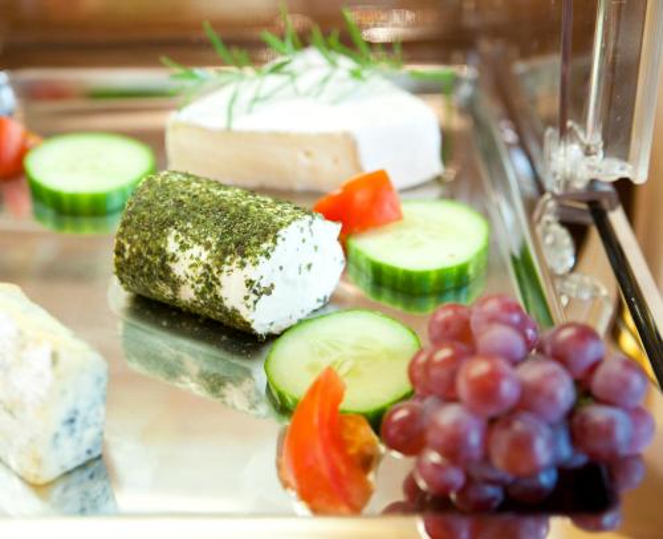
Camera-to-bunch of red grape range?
Roughly 418 mm
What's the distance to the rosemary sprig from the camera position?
Roughly 626 mm
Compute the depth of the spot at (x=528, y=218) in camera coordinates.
Roughly 574 mm
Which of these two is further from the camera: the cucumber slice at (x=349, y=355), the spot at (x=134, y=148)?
The spot at (x=134, y=148)
